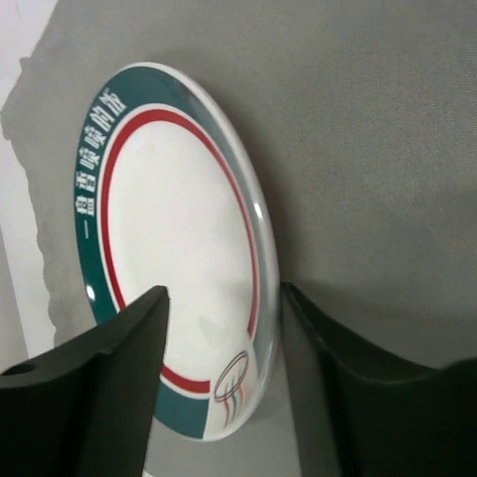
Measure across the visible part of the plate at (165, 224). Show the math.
Actual size ≈ 18.8 cm
Edges: (141, 63), (212, 440)
Size in pixels = sqrt((212 - 141)^2 + (440 - 63)^2) = 384 px
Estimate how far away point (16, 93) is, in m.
0.352
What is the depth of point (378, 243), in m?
0.137
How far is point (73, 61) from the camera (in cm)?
27.8
